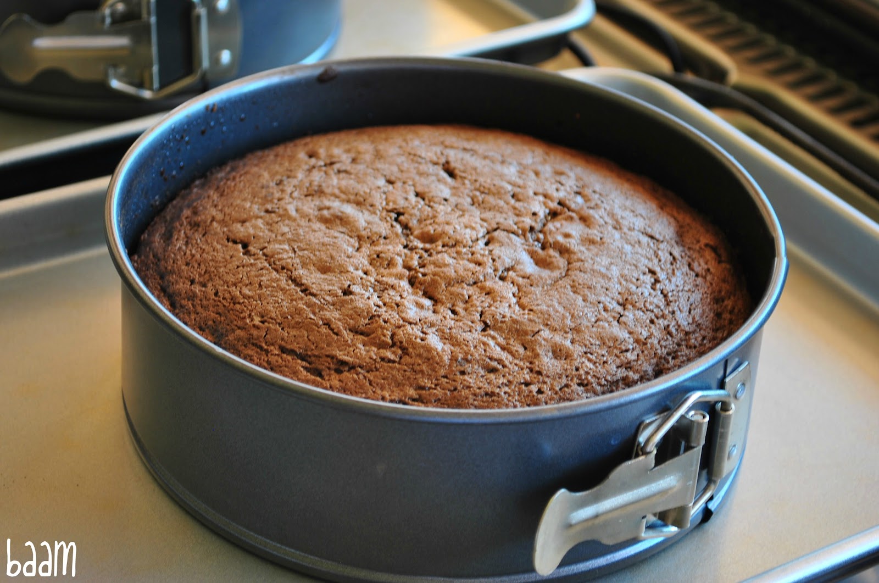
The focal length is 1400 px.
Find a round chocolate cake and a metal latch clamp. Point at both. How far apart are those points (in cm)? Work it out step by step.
Round chocolate cake: at (444, 266), depth ~ 50.6 cm
Metal latch clamp: at (651, 482), depth ~ 43.7 cm
Offset across the image ~ 9.4 cm
Depth offset = 50.6 - 43.7 = 6.9 cm
Straight-line distance = sqrt(offset across the image**2 + depth offset**2) = sqrt(9.4**2 + 6.9**2) = 11.7 cm
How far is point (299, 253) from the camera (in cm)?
50.7
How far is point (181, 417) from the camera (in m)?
0.461
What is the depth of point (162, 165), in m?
0.540
